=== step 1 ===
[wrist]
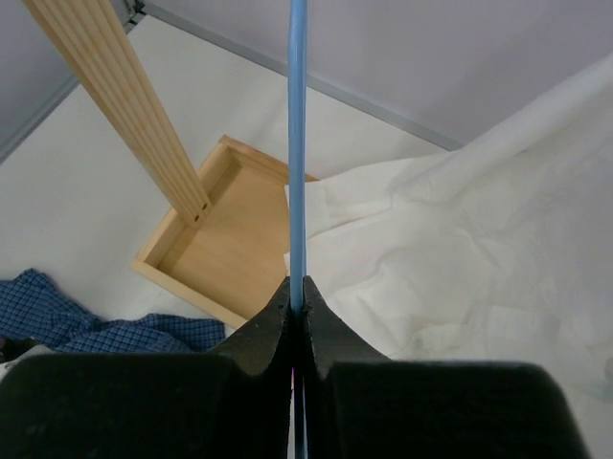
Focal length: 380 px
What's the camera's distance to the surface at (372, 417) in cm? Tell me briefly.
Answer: 3.1 centimetres, roughly.
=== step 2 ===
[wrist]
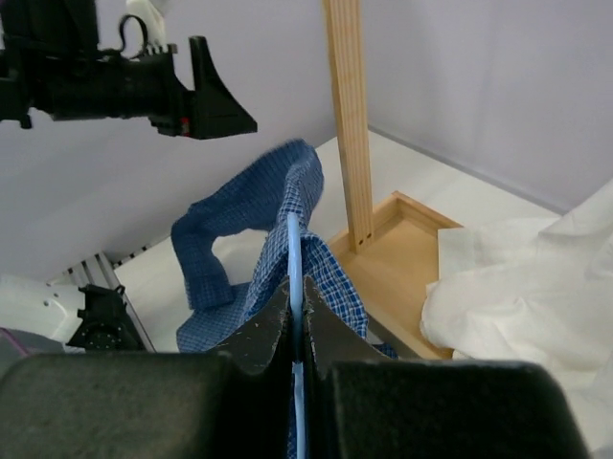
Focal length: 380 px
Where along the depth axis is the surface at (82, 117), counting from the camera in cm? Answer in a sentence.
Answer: It's 33.7 centimetres away.
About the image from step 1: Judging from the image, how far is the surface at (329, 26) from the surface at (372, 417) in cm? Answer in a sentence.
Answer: That's roughly 64.0 centimetres.
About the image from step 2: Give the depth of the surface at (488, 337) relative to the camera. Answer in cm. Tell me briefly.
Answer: 49.4 centimetres or so.
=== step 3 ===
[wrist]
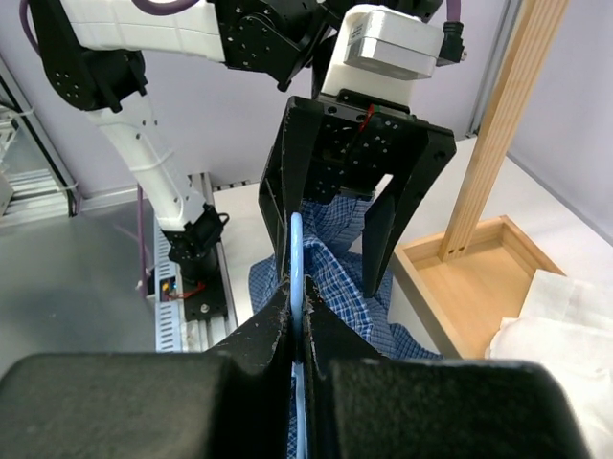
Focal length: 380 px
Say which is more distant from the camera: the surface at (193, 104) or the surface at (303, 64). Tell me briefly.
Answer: The surface at (193, 104).
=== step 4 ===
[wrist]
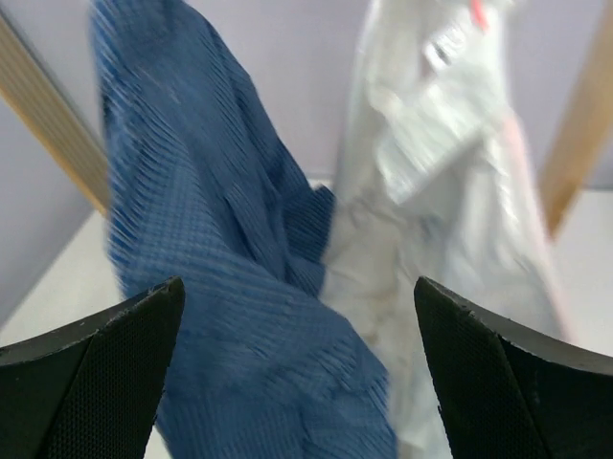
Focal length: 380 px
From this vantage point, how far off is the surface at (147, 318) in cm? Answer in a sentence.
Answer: It's roughly 11.4 centimetres from the lens.
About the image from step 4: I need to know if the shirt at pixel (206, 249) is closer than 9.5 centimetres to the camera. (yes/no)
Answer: No.
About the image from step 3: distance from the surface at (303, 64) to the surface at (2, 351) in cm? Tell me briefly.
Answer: Approximately 64.2 centimetres.
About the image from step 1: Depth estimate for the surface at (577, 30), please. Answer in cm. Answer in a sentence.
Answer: The camera is 41.3 centimetres from the surface at (577, 30).
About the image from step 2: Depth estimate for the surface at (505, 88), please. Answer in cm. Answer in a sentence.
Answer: That's 67.4 centimetres.
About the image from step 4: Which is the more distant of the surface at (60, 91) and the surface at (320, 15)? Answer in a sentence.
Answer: The surface at (60, 91) is the farther one.
